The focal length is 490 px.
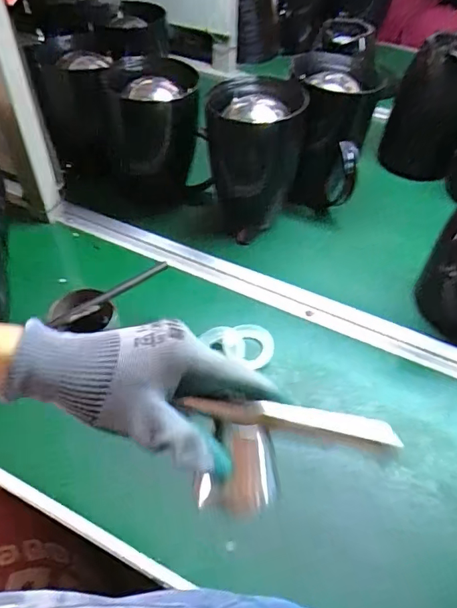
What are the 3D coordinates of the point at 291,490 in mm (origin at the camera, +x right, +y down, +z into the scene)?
(62, 183, 482)

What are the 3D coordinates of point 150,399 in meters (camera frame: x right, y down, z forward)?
(-0.048, 0.060, 0.307)

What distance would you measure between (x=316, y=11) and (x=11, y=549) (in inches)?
46.65

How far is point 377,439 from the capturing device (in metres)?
0.311

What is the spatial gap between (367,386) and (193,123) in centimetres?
42.9

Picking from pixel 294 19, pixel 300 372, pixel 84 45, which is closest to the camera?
pixel 300 372

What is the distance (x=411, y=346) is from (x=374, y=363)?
2.24 inches

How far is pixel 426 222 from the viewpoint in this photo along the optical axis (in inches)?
29.99

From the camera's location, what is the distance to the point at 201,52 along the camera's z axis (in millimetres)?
1124

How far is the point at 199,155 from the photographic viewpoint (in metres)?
0.737

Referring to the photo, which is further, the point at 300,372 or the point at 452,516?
the point at 300,372

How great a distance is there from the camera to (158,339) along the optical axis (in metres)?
0.319

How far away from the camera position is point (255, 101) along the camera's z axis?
66.4 centimetres

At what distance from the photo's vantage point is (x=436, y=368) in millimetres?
596

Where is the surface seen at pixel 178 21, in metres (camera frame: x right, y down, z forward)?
(-0.102, -0.576, 1.000)

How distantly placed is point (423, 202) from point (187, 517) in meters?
0.603

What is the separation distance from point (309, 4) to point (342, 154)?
623 mm

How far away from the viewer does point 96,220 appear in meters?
0.733

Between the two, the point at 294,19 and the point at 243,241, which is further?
the point at 294,19

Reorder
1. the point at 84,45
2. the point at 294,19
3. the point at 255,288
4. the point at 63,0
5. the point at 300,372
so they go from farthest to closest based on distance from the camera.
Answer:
the point at 294,19 > the point at 63,0 > the point at 84,45 > the point at 255,288 > the point at 300,372

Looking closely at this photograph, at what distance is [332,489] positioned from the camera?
0.482 m

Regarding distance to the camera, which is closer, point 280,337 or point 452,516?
point 452,516

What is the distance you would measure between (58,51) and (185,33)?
1.169ft
